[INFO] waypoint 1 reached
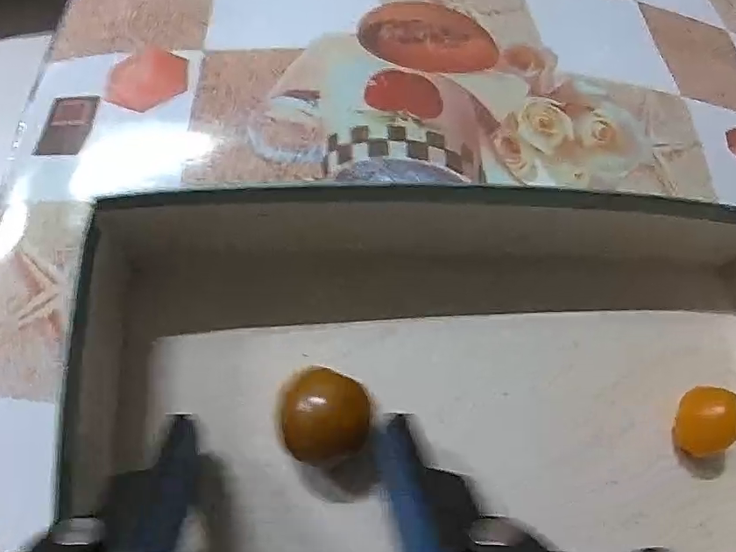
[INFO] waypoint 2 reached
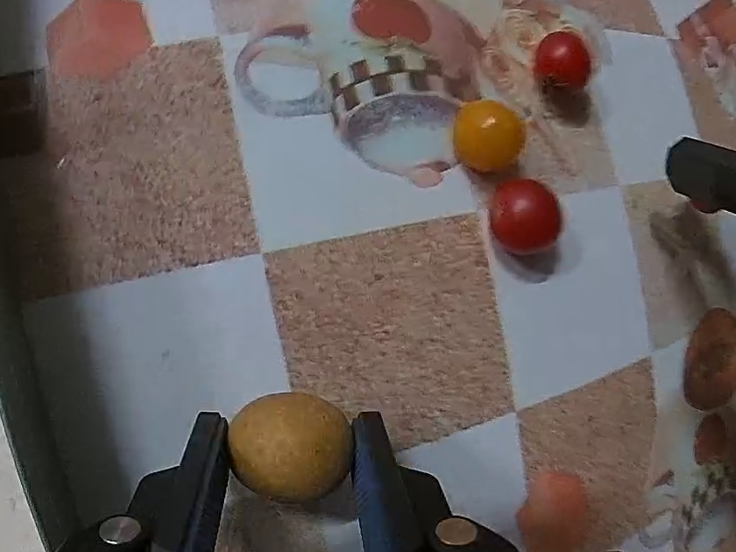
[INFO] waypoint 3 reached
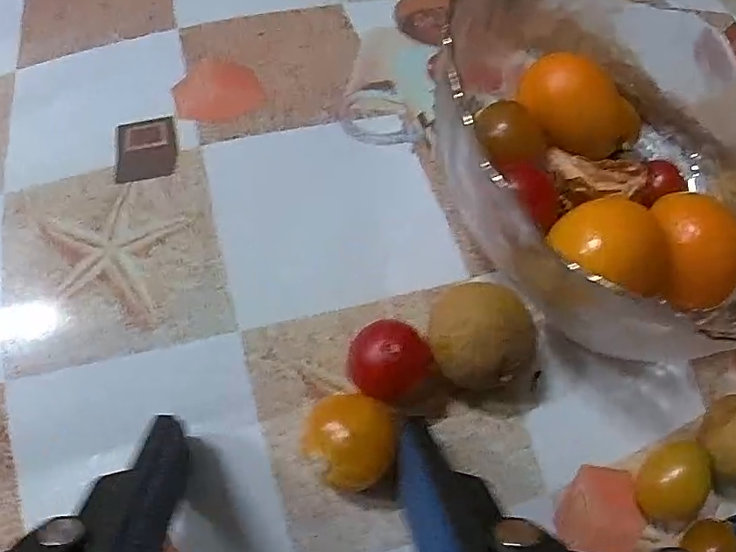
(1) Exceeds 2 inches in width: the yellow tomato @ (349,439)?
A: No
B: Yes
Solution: A
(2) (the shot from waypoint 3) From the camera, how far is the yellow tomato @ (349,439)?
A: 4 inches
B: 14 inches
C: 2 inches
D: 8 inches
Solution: A
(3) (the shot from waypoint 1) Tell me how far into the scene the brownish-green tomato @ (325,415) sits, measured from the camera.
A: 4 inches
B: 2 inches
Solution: A
